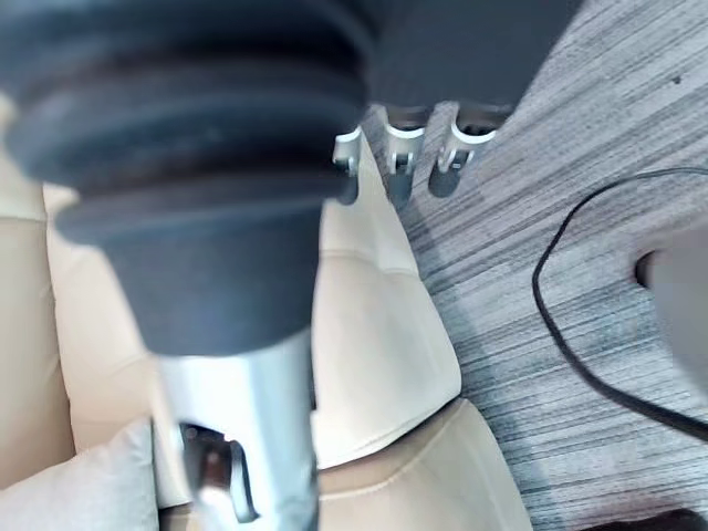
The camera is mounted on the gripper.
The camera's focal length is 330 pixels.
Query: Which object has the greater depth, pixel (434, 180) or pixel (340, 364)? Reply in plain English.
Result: As for pixel (434, 180) and pixel (340, 364), the farther away is pixel (340, 364).
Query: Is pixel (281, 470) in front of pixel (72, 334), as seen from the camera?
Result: yes
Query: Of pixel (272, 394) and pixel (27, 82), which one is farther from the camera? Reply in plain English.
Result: Looking at pixel (27, 82) and pixel (272, 394), the one further back is pixel (272, 394).
